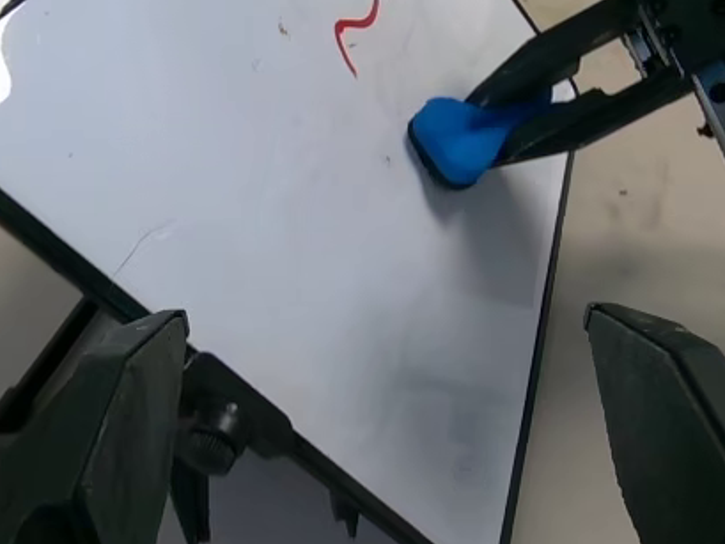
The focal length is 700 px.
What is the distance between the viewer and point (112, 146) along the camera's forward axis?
0.512 feet

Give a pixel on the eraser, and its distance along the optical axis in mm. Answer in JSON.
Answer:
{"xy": [458, 142], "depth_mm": 245}

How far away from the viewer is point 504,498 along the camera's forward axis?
218 mm

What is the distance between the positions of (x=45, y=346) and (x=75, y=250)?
105 mm

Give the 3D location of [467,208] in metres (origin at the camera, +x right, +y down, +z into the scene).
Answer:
(0.038, -0.023, 0.262)

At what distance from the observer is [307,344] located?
0.181 meters

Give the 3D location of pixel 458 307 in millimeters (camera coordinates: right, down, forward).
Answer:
(32, 12, 236)

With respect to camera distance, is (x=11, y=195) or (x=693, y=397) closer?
(x=693, y=397)

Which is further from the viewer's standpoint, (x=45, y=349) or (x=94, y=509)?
(x=45, y=349)

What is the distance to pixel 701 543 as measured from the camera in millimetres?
81

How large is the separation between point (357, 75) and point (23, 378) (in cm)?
14.6

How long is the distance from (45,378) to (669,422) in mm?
195

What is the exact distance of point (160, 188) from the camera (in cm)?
16.2

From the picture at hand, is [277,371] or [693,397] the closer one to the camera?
[693,397]

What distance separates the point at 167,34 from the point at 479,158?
4.50 inches

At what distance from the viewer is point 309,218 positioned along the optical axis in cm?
19.7

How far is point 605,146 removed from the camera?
14.33 inches

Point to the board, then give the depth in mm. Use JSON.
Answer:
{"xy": [178, 178], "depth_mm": 167}

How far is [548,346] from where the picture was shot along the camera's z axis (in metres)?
0.272
